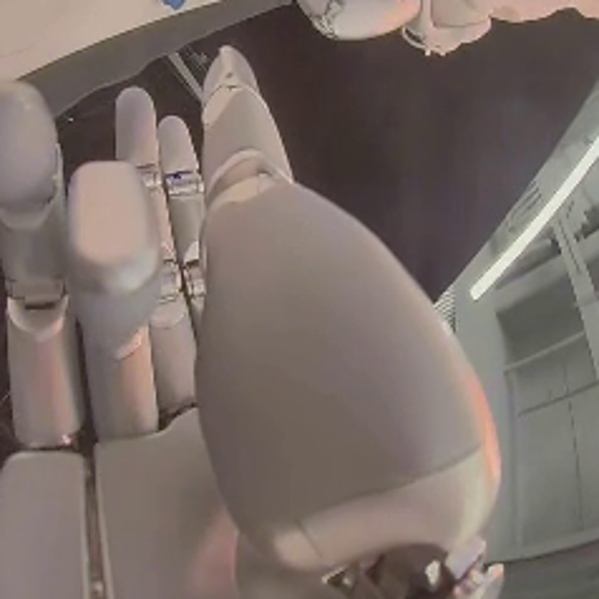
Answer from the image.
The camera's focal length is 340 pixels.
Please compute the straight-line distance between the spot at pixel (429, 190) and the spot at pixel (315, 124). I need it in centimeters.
approx. 49.8 centimeters
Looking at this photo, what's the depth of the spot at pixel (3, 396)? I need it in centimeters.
approx. 52.4 centimeters
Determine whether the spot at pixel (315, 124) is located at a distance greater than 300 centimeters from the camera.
no
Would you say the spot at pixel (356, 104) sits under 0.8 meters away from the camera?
no
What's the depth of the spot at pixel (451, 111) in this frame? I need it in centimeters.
approx. 110.5 centimeters
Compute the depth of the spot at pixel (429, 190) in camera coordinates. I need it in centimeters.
approx. 124.5 centimeters
